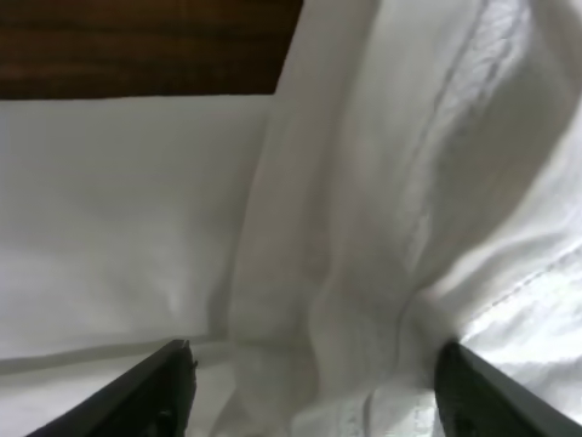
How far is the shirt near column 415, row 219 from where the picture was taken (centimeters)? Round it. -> 9 cm
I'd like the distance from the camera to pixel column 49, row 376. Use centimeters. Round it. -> 11 cm
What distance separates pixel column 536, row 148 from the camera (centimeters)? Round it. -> 8 cm
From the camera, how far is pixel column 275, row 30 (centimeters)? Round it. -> 8 cm
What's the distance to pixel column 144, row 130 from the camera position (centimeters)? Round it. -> 9 cm
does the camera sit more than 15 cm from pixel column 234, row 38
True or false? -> false
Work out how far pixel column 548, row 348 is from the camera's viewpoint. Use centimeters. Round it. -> 10 cm
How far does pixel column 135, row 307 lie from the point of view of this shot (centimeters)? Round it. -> 10 cm
